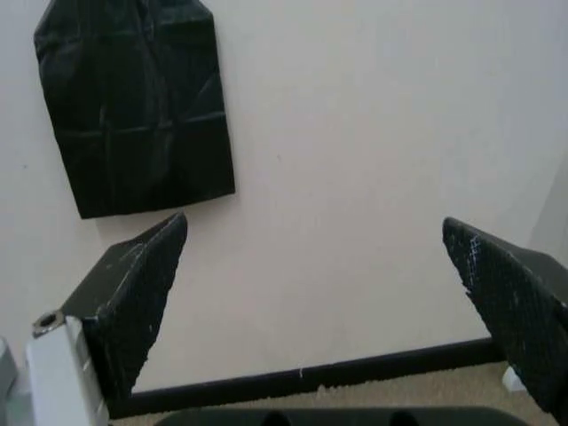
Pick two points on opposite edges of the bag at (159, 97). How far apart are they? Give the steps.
Physical span ≈ 30.0 cm
Endpoints: (49, 112), (221, 89)
Span in the image = sqrt((221 - 49)^2 + (112 - 89)^2) = 174 px
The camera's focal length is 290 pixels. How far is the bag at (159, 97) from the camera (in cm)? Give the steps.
Distance = focal length * physical span / span in the image = 290 * 30.0 / 174 = 50.0 cm
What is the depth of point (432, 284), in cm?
63.7
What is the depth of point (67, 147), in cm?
51.2
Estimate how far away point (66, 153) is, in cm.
51.4
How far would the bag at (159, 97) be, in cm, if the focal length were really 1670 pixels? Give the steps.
Distance = focal length * physical span / span in the image = 1670 * 30.0 / 174 = 287.9 cm
